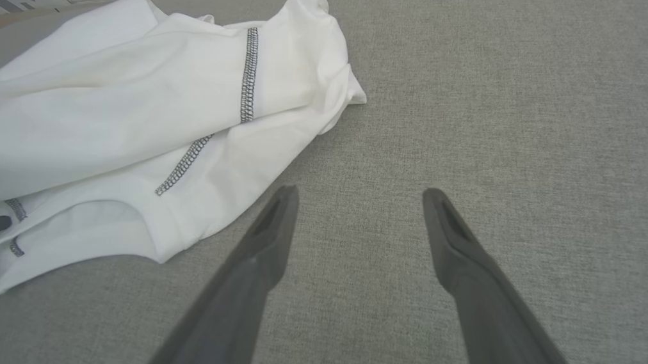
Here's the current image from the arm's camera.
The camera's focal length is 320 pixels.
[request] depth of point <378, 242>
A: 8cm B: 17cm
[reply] B
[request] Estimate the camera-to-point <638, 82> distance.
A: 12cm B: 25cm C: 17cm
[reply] C
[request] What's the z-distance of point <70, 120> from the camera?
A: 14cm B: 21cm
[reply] B
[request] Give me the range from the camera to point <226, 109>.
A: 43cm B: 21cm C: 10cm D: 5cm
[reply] B
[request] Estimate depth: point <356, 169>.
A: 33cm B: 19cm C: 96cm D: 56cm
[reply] B
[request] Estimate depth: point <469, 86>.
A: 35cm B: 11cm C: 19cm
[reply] C
